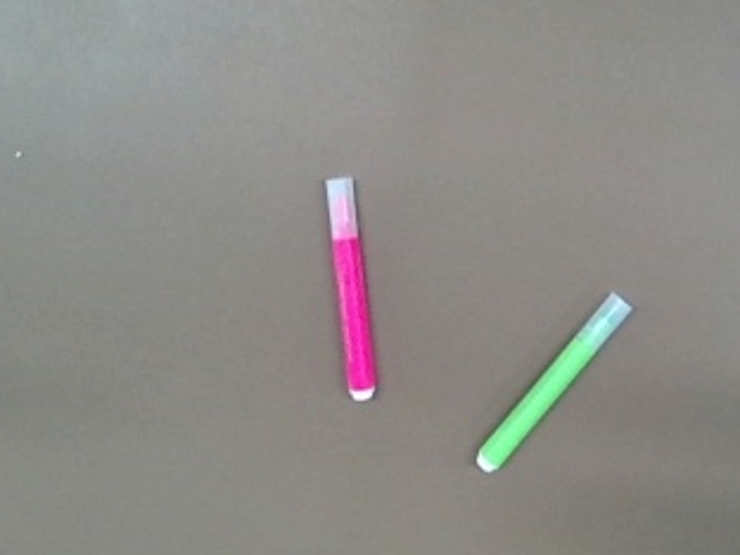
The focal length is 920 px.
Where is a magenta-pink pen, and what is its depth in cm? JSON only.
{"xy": [337, 188], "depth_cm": 54.1}
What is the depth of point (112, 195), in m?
0.547
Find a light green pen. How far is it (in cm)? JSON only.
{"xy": [553, 383], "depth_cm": 54.8}
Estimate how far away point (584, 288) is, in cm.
55.2
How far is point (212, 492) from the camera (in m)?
0.569
